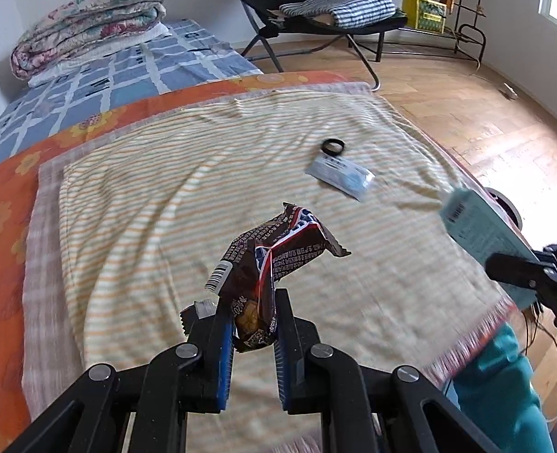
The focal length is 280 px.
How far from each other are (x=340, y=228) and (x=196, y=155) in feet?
0.697

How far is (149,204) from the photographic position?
307mm

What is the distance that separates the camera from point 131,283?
24.5 centimetres

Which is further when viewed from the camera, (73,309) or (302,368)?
(73,309)

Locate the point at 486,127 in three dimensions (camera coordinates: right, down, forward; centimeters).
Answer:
(112.4, -51.5, 114.2)

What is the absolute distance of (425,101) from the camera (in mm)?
1213

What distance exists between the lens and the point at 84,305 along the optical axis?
0.225 meters

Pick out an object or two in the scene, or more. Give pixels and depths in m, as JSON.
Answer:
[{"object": "folded quilt", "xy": [90, 22], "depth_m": 0.741}, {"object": "striped blanket", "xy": [168, 220], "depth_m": 0.293}, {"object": "crumpled brown candy wrapper", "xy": [274, 257], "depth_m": 0.109}]

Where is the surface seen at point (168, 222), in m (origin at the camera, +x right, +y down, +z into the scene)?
(-0.119, -0.004, 0.292)

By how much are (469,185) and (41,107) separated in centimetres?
113.4

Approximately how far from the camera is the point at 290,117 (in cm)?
43.6

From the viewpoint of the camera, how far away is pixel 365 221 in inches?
12.22

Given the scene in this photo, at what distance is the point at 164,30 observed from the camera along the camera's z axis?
97.1 centimetres

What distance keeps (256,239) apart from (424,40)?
2.818 m

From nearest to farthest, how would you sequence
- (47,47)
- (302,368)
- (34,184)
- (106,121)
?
(302,368) → (34,184) → (106,121) → (47,47)

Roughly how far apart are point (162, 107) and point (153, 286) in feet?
1.250

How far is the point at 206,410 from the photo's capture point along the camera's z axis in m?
0.063

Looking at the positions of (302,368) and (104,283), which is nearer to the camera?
(302,368)
